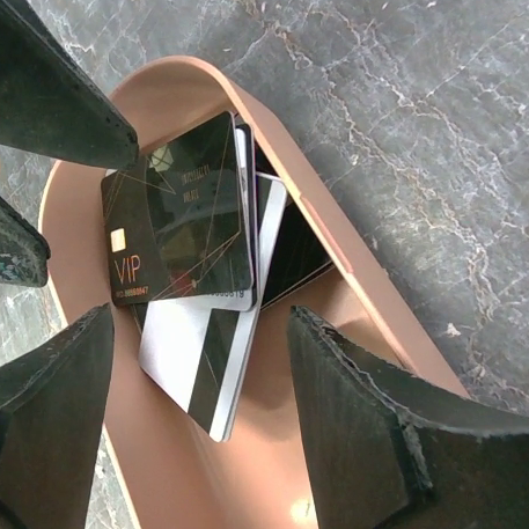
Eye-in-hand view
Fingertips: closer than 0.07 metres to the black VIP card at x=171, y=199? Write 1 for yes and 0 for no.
1

